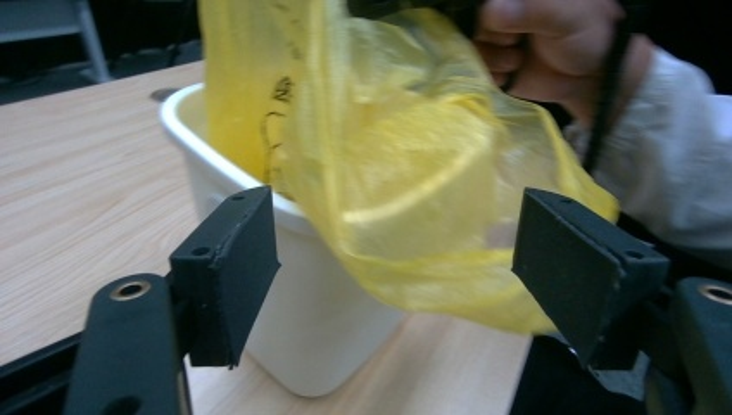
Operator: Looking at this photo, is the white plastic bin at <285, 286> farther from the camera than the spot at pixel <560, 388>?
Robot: no
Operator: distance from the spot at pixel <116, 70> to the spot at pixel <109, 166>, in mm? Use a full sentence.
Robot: The distance of the spot at pixel <116, 70> from the spot at pixel <109, 166> is about 1980 mm.
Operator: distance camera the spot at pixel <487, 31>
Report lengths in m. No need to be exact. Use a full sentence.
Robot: Along the camera's viewing axis, the spot at pixel <487, 31> is 0.19 m out.
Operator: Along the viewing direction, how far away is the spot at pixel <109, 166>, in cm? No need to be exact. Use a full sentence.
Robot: In this image, the depth of the spot at pixel <109, 166> is roughly 37 cm.
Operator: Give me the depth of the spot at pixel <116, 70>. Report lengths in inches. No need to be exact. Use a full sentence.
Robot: The camera is separated from the spot at pixel <116, 70> by 76 in.
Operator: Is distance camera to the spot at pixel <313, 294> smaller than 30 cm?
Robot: yes
